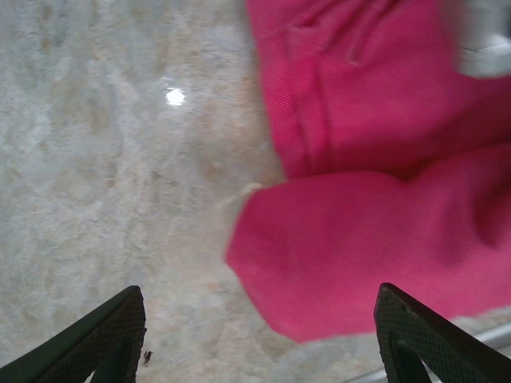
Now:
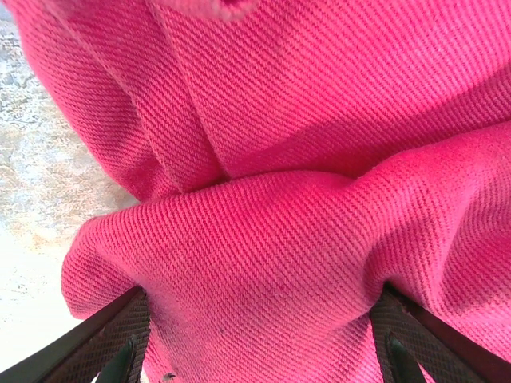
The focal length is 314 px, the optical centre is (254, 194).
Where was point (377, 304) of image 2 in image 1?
on the gripper
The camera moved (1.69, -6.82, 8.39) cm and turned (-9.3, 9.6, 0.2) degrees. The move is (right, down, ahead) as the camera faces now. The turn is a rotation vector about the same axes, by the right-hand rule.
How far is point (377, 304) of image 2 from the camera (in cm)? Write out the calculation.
Match in image 1: it moves with the camera, so can't triangulate
Depth ~ 8.9 cm
